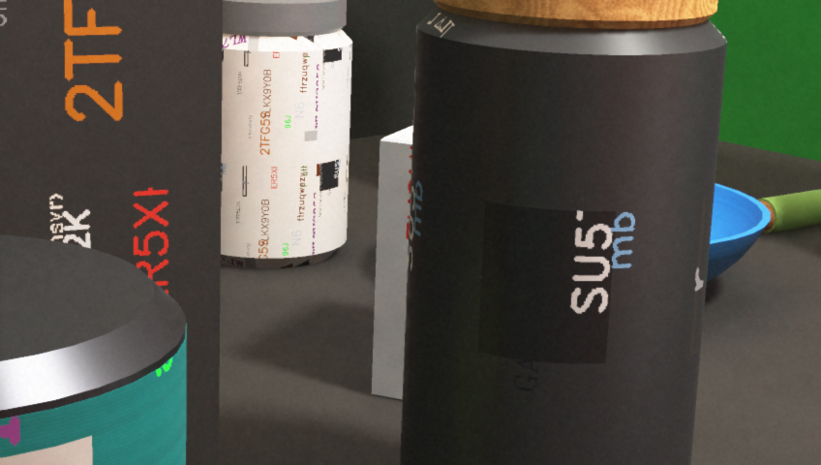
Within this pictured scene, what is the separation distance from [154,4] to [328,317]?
24.5 centimetres

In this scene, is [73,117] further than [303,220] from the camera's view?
No

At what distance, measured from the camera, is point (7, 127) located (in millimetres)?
367

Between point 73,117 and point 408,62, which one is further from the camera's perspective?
point 408,62

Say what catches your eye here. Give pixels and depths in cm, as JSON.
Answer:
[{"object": "jar", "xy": [284, 132], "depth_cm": 64.3}]

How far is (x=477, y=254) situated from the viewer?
14.76 inches

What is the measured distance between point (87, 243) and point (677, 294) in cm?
13.6

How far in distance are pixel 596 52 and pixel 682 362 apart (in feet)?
0.262

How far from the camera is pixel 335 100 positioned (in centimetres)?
65.4

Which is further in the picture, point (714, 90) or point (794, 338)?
point (794, 338)

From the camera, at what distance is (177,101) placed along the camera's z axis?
38.2cm

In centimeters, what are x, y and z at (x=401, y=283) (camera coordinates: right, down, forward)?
(-0.3, 1.6, 51.2)

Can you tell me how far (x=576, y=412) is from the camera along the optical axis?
0.377 meters

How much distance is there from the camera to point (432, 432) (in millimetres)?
394

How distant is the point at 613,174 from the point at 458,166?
3.5cm

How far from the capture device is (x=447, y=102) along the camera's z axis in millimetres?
374

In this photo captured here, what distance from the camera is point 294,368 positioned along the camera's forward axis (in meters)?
0.547

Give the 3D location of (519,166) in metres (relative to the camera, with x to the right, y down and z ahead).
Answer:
(0.024, -0.015, 0.365)
